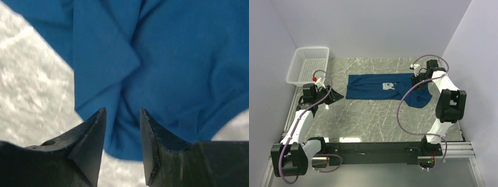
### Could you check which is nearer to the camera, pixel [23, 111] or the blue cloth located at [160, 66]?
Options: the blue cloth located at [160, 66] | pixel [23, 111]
the blue cloth located at [160, 66]

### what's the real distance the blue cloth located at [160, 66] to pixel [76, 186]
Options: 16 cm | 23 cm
16 cm

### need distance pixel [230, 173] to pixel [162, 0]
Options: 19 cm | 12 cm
19 cm

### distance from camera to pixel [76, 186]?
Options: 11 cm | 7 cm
7 cm

